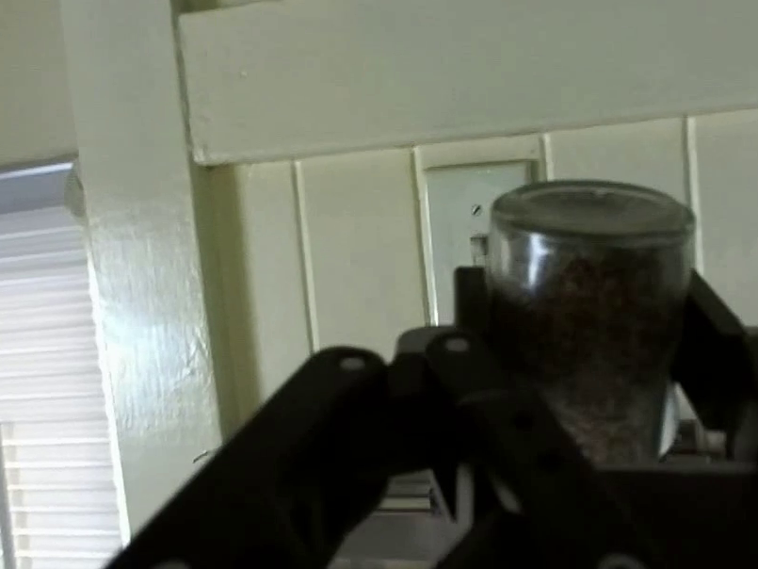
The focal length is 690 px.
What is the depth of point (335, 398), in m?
0.108
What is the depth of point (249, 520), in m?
0.084
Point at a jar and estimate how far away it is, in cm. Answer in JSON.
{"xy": [590, 316], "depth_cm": 13.2}
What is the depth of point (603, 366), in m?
0.134
